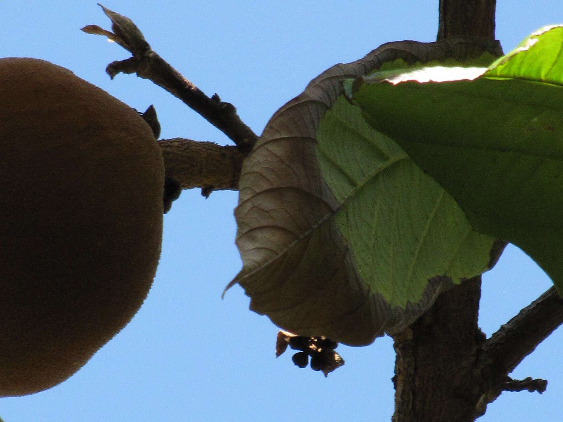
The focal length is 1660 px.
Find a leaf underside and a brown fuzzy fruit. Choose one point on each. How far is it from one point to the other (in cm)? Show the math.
Leaf underside: at (347, 215), depth ≈ 46.9 cm
Brown fuzzy fruit: at (18, 227), depth ≈ 50.6 cm
Difference in the image plane ≈ 9.8 cm
Depth difference = 50.6 − 46.9 = 3.7 cm
Total distance = √(difference in the image plane² + depth difference²) = √(9.8² + 3.7²) = 10.5 cm
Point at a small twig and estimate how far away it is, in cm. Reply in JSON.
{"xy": [171, 79], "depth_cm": 55.6}
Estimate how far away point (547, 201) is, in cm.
46.1
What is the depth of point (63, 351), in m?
0.53
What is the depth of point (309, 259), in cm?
44.5
